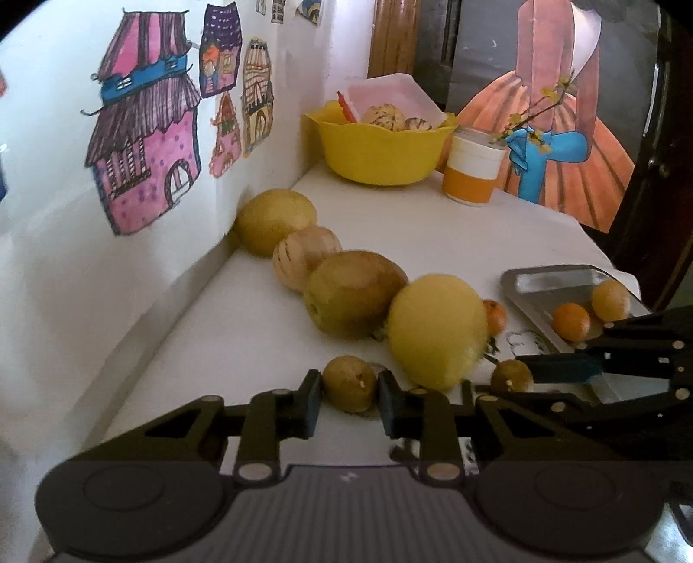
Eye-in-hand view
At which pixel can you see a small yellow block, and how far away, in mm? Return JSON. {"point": null, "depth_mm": null}
